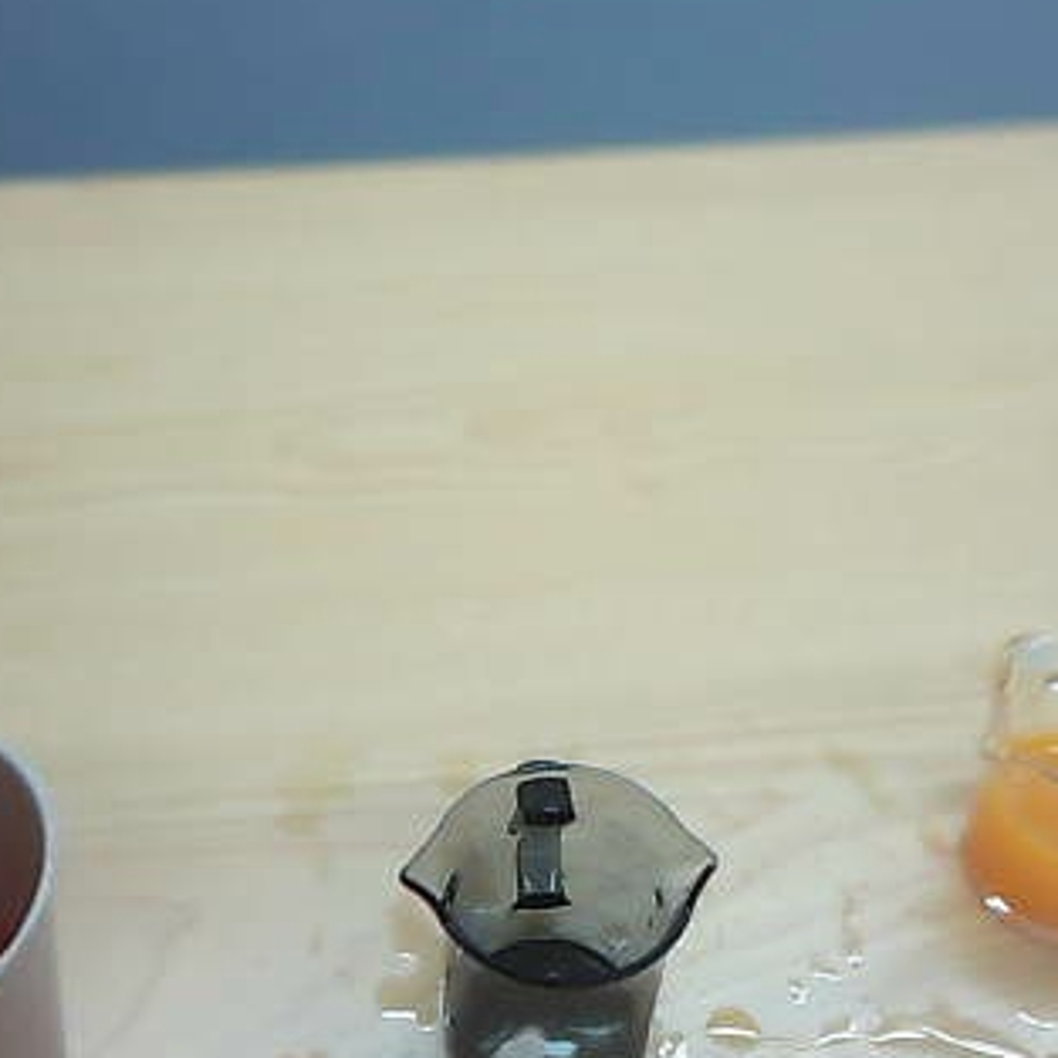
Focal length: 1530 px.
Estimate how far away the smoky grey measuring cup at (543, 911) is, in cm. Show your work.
Real size ≈ 7.1 cm
Edge pixels: (492, 1052), (595, 769)
Apparent size = √((595 - 492)² + (1052 - 769)²) = 301 px
Distance = focal length × real size / apparent size = 1530 × 7.1 / 301 = 36.1 cm
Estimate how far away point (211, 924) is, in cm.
38.7
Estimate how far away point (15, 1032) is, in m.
0.290
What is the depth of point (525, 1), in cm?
135.2
